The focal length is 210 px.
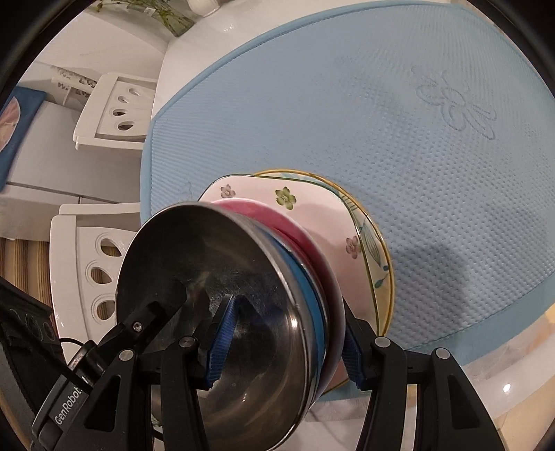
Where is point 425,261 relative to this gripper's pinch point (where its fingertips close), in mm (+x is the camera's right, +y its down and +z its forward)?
(114, -24, 10)

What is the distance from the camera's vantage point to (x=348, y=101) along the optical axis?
16.8 cm

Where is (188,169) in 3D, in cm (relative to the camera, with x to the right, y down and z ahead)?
(-11.8, -10.0, 25.0)

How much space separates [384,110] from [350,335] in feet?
0.636

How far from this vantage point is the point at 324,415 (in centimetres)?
16.4

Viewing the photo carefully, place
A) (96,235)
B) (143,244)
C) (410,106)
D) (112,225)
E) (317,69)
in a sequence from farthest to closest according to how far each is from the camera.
1. (112,225)
2. (96,235)
3. (317,69)
4. (410,106)
5. (143,244)

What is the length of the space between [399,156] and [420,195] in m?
0.038

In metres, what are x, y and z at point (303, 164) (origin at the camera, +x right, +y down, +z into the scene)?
(0.022, -0.074, 0.185)

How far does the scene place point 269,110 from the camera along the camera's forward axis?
204 millimetres

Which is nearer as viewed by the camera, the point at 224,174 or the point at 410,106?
the point at 410,106

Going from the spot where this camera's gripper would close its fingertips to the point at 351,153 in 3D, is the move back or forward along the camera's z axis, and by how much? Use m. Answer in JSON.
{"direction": "forward", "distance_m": 0.038}

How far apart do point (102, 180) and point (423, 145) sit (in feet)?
3.531

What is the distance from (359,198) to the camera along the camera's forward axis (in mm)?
163

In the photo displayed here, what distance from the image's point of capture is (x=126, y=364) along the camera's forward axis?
0.055 m

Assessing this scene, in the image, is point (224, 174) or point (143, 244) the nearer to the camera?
point (143, 244)

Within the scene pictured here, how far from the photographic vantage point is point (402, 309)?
0.144 meters

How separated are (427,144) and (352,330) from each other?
0.169 meters

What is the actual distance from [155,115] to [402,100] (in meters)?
0.427

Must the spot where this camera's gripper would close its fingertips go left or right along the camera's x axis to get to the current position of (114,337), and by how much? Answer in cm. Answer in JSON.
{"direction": "left", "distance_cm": 8.4}

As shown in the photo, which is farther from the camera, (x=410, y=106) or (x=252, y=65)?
(x=252, y=65)

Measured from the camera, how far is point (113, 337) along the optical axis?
7.5 cm

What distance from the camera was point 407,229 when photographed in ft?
0.480

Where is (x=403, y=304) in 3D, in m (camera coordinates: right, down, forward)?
(0.099, 0.047, 0.144)

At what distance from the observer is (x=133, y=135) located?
0.377 meters

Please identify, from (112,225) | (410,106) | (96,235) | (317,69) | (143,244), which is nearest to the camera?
(143,244)

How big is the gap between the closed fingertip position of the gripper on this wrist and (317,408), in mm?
140

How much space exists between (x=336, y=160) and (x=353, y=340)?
15.0cm
